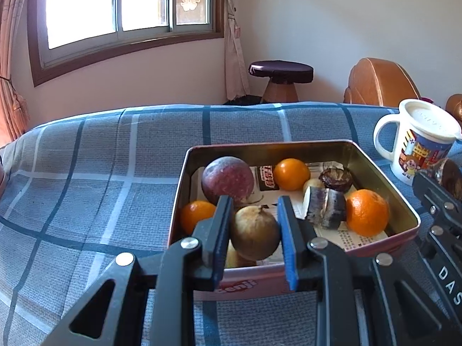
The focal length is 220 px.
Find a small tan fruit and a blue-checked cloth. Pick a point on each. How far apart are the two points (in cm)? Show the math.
Small tan fruit: at (253, 232), depth ~ 9.7 cm
Blue-checked cloth: at (90, 190), depth ~ 21.5 cm
Difference in the image plane ~ 21.0 cm
Depth difference = 21.5 - 9.7 = 11.8 cm
Straight-line distance = sqrt(difference in the image plane**2 + depth difference**2) = sqrt(21.0**2 + 11.8**2) = 24.1 cm
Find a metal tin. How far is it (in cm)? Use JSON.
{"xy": [265, 280], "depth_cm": 11.9}
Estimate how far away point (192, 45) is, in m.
1.678
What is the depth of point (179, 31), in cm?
155.8
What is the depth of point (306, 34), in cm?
205.1
